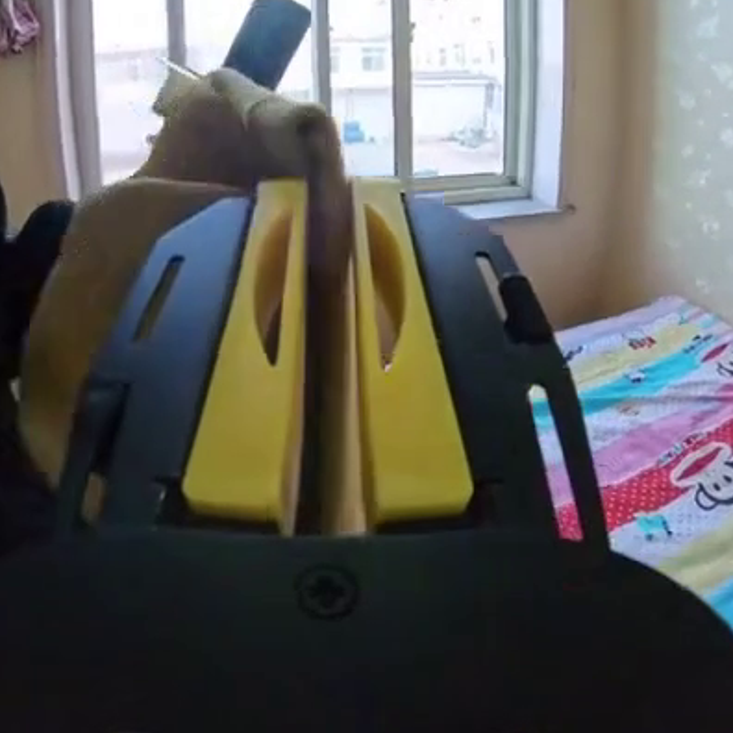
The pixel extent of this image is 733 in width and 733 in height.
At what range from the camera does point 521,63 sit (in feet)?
5.936

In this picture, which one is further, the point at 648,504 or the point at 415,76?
the point at 415,76

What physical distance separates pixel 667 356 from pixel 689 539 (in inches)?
28.37

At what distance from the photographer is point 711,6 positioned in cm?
123.8

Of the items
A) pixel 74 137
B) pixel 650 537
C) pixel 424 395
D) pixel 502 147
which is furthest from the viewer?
pixel 502 147

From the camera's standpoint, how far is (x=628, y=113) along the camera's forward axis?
177.7 cm

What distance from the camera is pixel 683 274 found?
69.42 inches

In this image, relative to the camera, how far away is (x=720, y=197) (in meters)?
1.510

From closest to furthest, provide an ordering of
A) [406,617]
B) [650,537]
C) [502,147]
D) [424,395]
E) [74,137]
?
[406,617] < [424,395] < [650,537] < [74,137] < [502,147]

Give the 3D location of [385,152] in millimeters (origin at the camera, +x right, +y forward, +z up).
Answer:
(84, 1867, 808)

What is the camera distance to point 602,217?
2.014m

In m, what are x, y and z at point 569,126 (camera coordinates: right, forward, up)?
(0.812, 1.776, 0.871)

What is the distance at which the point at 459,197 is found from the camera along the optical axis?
1.948m

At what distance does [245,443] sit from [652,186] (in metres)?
2.170

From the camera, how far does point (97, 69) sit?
1382 mm

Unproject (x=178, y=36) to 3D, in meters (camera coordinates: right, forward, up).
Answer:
(-0.639, 1.410, 1.079)

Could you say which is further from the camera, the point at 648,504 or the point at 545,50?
the point at 545,50

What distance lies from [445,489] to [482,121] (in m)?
2.178

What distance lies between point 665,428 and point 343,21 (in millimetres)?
1668

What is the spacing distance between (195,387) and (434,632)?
45mm

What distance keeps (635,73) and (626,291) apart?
0.899 m

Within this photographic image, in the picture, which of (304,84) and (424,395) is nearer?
(424,395)

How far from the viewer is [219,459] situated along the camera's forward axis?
6.9 cm
